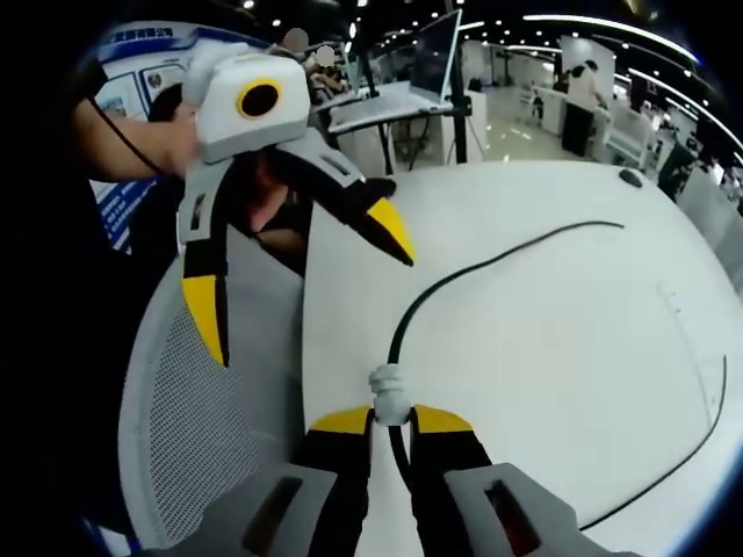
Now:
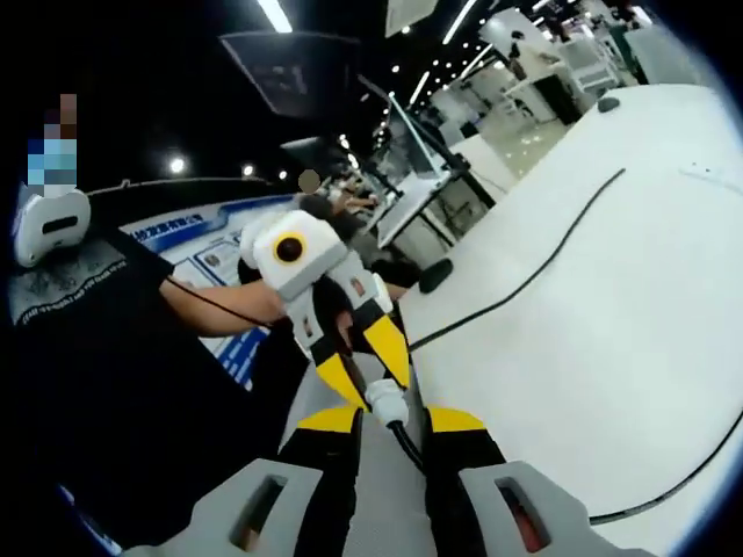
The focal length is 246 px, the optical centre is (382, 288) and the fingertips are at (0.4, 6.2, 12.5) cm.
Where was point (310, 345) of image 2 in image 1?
[188, 240]
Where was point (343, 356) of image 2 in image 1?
[218, 283]
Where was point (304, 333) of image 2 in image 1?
[189, 218]
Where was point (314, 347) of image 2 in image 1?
[191, 245]
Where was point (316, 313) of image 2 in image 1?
[215, 201]
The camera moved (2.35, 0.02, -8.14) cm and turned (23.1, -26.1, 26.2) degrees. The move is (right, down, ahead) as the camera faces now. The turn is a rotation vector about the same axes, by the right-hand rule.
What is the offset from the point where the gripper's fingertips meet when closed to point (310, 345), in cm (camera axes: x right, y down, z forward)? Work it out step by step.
In image 1: (188, 240)
Lens distortion: large, but it mostly cancels out here
Without the rotation = (188, 240) rotated by (-23.1, 26.1, -26.2) degrees = (341, 393)
Disparity in y = 393 − 345 = 48 px
Pixels from centre = 393 − 288 = 105 px
Depth = (focal length × move down − pixels from centre × move ahead) ÷ disparity = (246 × 0.02 − 105 × (-8.14)) ÷ 48 = (4.92 − (-854.7)) ÷ 48 = 859.62 ÷ 48 = 17.9 cm
Right of the camera ≈ -5.5 cm
Down from the camera ≈ 4.3 cm
From the fingertips = (right, down, depth) − fingertips = (-5.5, 4.3, 17.9) − (0.4, 6.2, 12.5) = (-5.9, -1.9, 5.4) cm
Between the fingers? no
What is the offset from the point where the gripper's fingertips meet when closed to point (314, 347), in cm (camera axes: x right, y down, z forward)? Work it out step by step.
In image 1: (191, 245)
Lens distortion: large, but it mostly cancels out here
Without the rotation = (191, 245) rotated by (-23.1, 26.1, -26.2) degrees = (344, 397)
Disparity in y = 397 − 347 = 50 px
Pixels from centre = 397 − 288 = 109 px
Depth = (focal length × move down − pixels from centre × move ahead) ÷ disparity = (246 × 0.02 − 109 × (-8.14)) ÷ 50 = (4.92 − (-887.26)) ÷ 50 = 892.18 ÷ 50 = 17.8 cm
Right of the camera ≈ -5.2 cm
Down from the camera ≈ 4.5 cm
From the fingertips = (right, down, depth) − fingertips = (-5.2, 4.5, 17.8) − (0.4, 6.2, 12.5) = (-5.6, -1.7, 5.3) cm
Between the fingers? no
